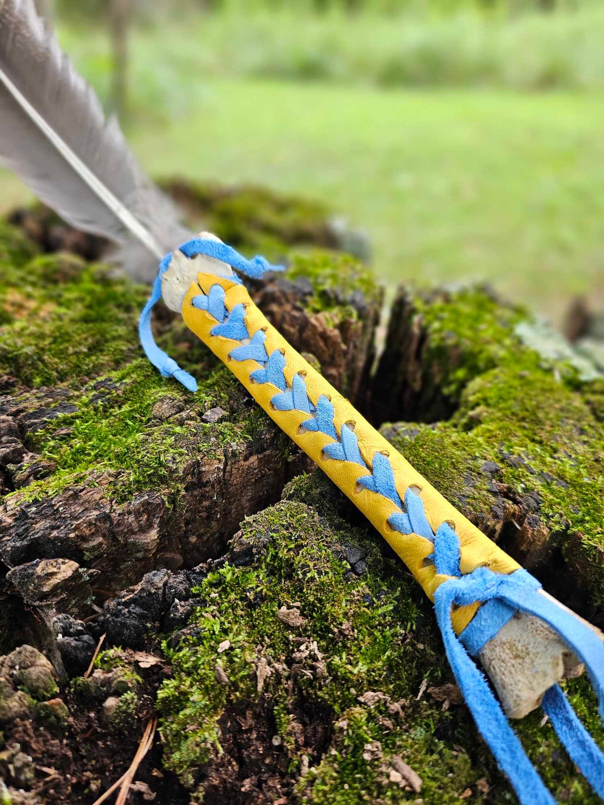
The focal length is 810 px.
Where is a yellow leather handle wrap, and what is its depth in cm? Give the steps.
Position in the image: (365, 443)
Endpoints: (192, 286), (477, 607)
Size in the image = √((477 - 192)² + (607 - 286)²) = 429 px
Physical size ≈ 11.4 cm
Depth = focal length · physical size / size in the image = 810 · 11.4 / 429 = 21.5 cm
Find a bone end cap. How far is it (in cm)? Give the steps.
Position in the image: (189, 273)
Endpoints: (163, 296), (221, 242)
Size in the image = √((221 - 163)² + (296 - 242)²) = 79 px
Physical size ≈ 2.4 cm
Depth = focal length · physical size / size in the image = 810 · 2.4 / 79 = 24.6 cm
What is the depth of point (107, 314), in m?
0.28
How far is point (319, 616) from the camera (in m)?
0.20
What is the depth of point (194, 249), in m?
0.24
